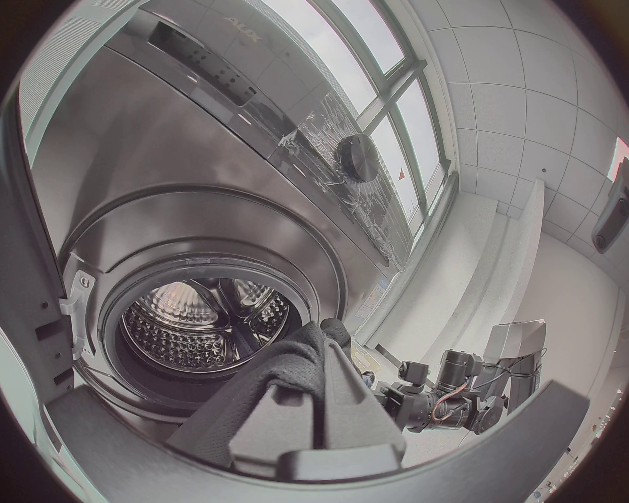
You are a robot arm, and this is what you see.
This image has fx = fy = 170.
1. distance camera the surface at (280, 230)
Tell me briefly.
Close to 0.19 m.
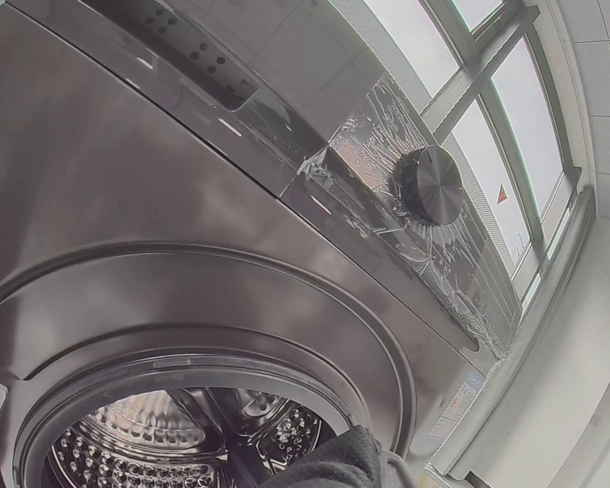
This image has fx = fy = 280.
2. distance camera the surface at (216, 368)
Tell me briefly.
Close to 0.16 m.
